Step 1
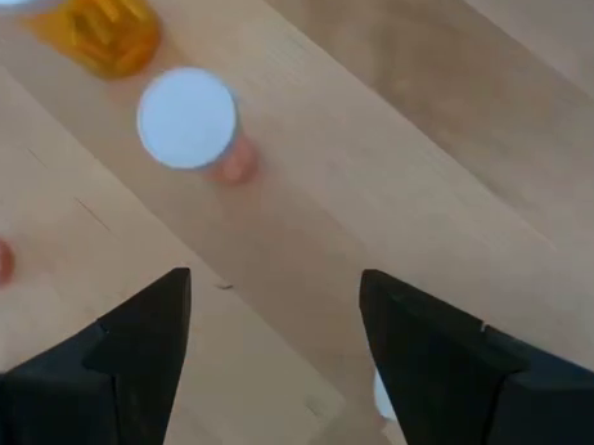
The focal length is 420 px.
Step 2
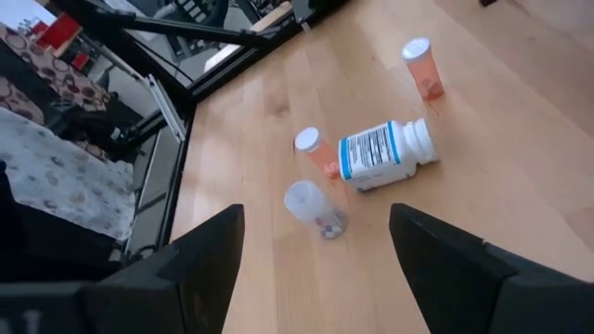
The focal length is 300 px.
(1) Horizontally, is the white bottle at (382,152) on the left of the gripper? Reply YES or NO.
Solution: NO
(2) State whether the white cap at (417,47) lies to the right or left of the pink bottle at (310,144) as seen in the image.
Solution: right
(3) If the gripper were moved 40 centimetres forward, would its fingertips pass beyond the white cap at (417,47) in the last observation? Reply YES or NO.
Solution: YES
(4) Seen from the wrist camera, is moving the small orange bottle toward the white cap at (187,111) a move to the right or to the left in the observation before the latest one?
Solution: right
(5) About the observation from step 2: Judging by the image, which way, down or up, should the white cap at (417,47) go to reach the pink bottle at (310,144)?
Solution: down
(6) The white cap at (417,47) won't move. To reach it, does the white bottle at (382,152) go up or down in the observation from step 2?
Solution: up
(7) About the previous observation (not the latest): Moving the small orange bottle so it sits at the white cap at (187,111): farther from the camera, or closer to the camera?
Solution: closer
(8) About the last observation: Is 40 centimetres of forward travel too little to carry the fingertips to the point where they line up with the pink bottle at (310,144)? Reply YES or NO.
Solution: NO
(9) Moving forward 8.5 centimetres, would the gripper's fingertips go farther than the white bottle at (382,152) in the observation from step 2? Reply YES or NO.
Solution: NO
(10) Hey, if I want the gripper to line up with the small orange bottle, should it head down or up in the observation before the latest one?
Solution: up
